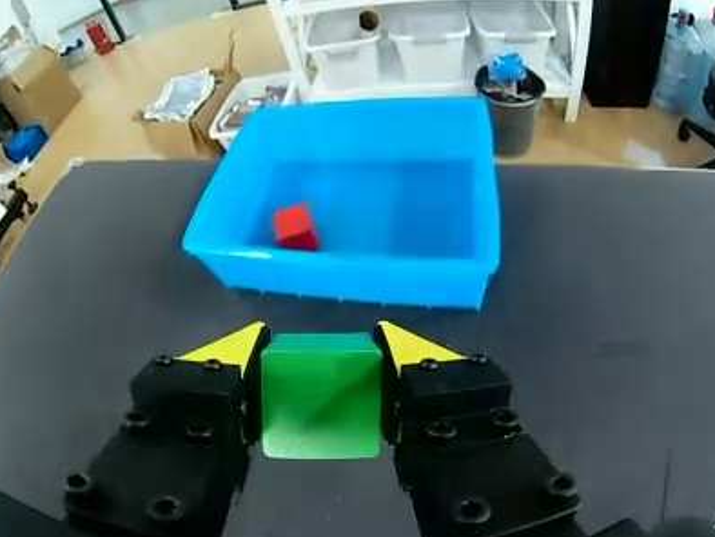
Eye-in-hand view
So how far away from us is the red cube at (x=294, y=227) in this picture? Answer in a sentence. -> The distance from the camera to the red cube at (x=294, y=227) is 308mm.
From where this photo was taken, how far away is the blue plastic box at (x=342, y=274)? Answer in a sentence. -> The blue plastic box at (x=342, y=274) is at a depth of 254mm.
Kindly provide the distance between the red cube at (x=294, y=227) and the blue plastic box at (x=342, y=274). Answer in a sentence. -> The segment joining the red cube at (x=294, y=227) and the blue plastic box at (x=342, y=274) has a length of 77mm.
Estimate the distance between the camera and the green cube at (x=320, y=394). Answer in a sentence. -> The estimated depth of the green cube at (x=320, y=394) from the camera is 96mm.
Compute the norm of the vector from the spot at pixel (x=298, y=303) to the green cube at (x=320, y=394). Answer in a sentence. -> As the crow flies, the spot at pixel (x=298, y=303) to the green cube at (x=320, y=394) is 213mm.
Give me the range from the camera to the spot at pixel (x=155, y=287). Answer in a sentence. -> Looking through the camera, the spot at pixel (x=155, y=287) is about 340mm away.
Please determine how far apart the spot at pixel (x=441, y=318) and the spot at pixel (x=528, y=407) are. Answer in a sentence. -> The spot at pixel (x=441, y=318) and the spot at pixel (x=528, y=407) are 93mm apart.
